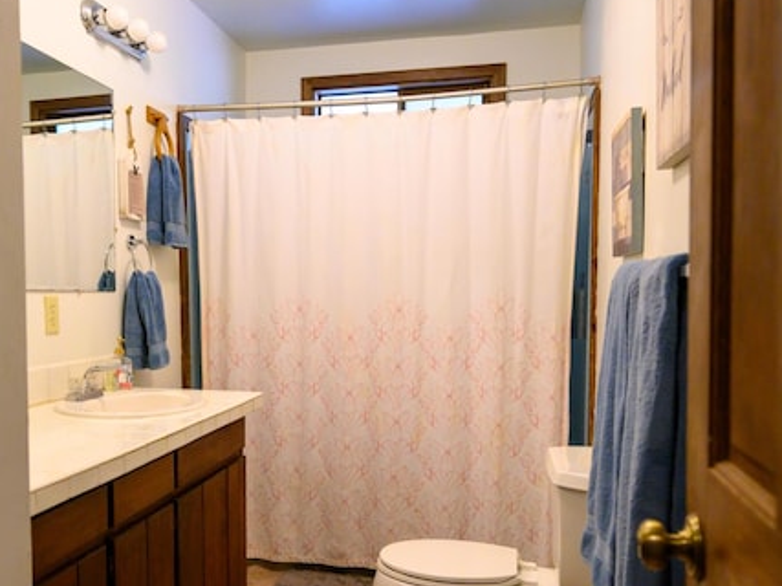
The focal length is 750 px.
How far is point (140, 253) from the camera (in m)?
2.818
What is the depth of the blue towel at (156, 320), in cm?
276.8
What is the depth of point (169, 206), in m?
2.861
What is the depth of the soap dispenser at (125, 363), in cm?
262.7
